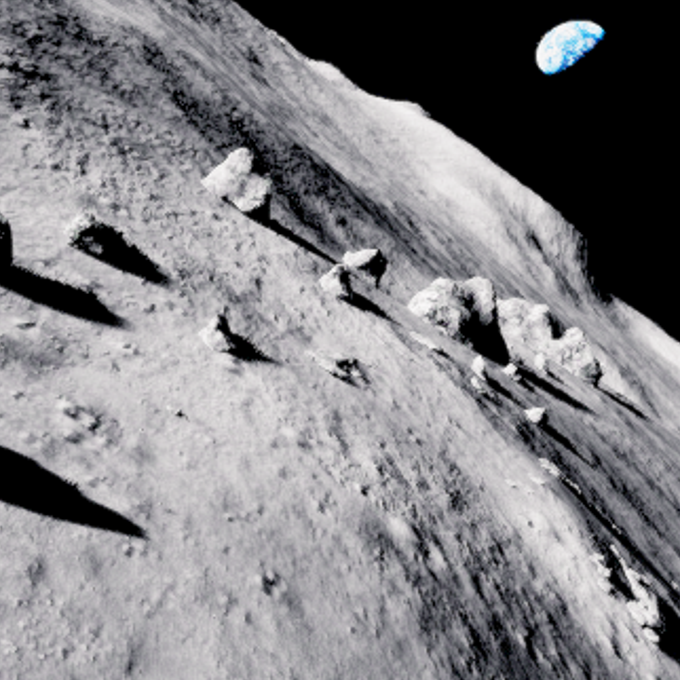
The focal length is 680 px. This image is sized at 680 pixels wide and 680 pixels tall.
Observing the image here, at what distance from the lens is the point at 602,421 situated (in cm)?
8684

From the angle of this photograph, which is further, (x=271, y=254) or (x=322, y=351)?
(x=271, y=254)

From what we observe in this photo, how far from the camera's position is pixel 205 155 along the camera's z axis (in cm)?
6772

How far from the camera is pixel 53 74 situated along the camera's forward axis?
170 feet

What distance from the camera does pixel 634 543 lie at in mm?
46878

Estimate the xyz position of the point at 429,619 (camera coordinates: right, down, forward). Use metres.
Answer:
(1.96, 6.55, 17.76)

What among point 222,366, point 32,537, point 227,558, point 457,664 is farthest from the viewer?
point 222,366

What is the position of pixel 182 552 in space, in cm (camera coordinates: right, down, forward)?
(-311, 402, 1332)

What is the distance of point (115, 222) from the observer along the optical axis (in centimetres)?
3635

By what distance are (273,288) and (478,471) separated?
1627cm

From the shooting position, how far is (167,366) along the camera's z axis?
891 inches

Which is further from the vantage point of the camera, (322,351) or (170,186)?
(170,186)

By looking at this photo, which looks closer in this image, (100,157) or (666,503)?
(100,157)

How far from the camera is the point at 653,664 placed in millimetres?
27000

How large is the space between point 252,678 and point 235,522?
430cm

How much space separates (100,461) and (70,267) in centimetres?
1409

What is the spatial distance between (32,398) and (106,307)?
9716 millimetres

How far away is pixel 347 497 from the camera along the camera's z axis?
21.1 m

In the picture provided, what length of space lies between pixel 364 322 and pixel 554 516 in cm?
1915

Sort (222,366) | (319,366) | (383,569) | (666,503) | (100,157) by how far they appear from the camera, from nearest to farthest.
(383,569) < (222,366) < (319,366) < (100,157) < (666,503)

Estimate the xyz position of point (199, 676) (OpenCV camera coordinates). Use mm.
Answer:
(-2242, 5096, 10905)

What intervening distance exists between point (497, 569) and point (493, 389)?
30.0m

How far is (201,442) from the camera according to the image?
18.5 metres
